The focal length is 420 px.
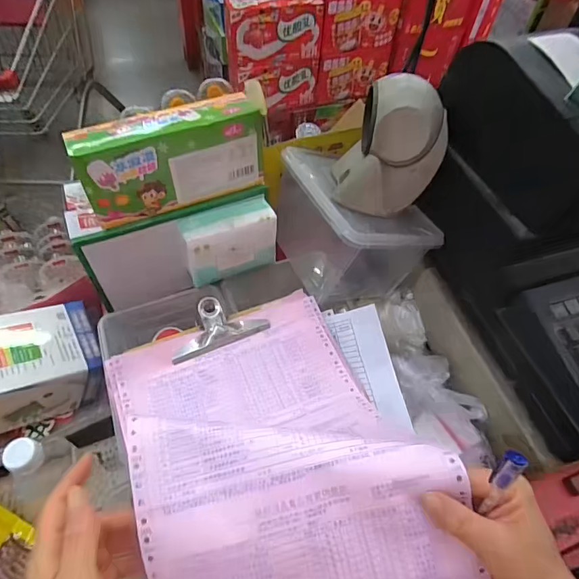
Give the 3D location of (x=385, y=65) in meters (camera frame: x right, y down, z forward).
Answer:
(0.407, -0.950, 1.781)

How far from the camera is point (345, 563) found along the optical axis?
30.0cm

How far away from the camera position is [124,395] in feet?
1.480

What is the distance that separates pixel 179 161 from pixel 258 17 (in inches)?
50.65

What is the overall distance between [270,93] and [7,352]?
1.521m

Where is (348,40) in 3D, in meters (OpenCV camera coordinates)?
(0.228, -0.971, 1.632)

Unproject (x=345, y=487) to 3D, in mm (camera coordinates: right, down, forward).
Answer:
(41, 144, 304)

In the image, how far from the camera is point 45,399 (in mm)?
512

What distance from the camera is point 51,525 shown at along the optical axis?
0.282 metres

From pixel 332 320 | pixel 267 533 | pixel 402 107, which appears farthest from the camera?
pixel 332 320

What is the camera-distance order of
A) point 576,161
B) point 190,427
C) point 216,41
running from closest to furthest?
1. point 190,427
2. point 576,161
3. point 216,41

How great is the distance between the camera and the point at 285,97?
172.5 centimetres

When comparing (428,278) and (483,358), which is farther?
(428,278)

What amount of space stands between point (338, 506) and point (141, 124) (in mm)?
411

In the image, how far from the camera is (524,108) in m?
0.407

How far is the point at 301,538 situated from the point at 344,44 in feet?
5.814

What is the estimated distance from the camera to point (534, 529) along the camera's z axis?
0.293m

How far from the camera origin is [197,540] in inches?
11.95

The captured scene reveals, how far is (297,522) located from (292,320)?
25.1 centimetres

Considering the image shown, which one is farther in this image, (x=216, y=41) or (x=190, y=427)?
(x=216, y=41)

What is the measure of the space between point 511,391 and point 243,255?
35.9 centimetres

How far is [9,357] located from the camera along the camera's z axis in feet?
1.566

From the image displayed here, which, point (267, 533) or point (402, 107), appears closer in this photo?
point (267, 533)
